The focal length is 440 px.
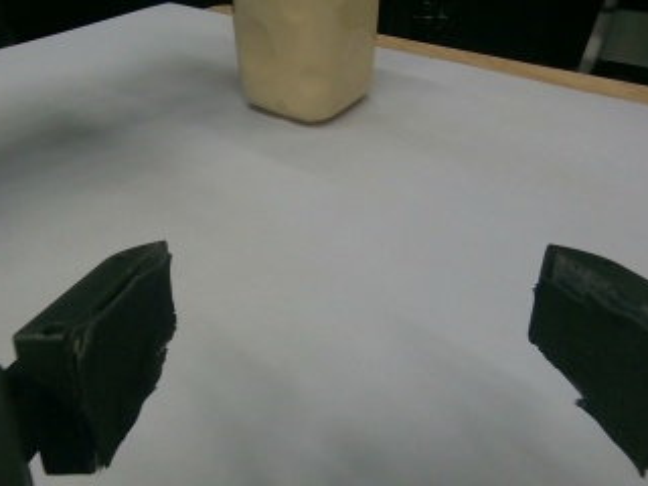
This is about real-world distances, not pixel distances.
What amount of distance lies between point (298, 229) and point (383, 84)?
20.5 cm

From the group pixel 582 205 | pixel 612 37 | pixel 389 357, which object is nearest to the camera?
pixel 389 357

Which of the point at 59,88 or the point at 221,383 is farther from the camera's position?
the point at 59,88

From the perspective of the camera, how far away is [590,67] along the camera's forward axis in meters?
1.476

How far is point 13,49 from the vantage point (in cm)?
46.6

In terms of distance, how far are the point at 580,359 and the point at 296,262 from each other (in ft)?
0.482

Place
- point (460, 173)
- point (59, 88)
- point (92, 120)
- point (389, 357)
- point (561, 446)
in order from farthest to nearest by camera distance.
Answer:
1. point (59, 88)
2. point (92, 120)
3. point (460, 173)
4. point (389, 357)
5. point (561, 446)

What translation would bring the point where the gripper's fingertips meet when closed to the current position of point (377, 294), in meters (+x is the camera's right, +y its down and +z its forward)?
(0.019, 0.017, 0.087)

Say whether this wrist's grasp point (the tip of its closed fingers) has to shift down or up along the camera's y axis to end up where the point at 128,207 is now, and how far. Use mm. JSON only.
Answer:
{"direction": "up", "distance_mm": 27}

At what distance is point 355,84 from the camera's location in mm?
321

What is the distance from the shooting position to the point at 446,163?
28.1cm

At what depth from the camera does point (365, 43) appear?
0.312 metres

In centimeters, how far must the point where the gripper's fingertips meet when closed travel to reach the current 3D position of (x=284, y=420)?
7.3

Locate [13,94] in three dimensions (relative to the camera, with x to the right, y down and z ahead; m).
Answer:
(-0.274, -0.132, 0.375)

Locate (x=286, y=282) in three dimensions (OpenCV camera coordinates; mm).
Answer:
(-18, 18, 205)

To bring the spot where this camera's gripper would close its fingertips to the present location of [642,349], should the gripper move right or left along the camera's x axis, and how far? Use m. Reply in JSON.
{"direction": "right", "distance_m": 0.044}

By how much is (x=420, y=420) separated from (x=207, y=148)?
0.221 m

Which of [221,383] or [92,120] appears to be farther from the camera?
[92,120]

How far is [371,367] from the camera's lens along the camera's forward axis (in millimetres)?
171

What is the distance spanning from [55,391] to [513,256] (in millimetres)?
205

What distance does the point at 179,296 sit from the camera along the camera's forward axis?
0.650ft

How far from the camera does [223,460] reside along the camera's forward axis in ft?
0.474

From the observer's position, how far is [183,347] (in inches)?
6.99

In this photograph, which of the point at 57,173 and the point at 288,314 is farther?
the point at 57,173

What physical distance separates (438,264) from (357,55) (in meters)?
0.173

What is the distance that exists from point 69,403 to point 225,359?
116mm

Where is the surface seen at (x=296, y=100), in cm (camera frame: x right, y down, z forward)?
(-1.9, -9.9, 30.5)
